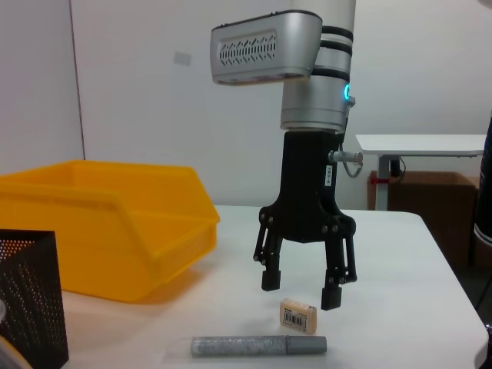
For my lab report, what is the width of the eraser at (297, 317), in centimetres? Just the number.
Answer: 3.4
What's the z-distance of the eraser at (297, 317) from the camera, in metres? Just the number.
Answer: 0.415
